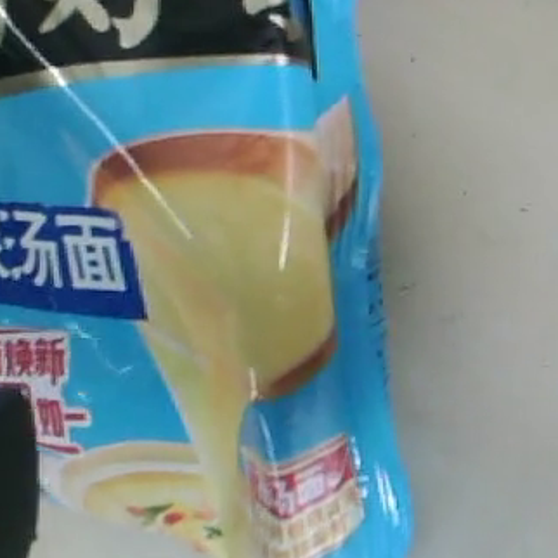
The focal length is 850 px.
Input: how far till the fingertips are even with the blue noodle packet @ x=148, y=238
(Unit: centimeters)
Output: 3.6 cm
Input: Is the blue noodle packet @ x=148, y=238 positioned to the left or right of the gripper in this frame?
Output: Left
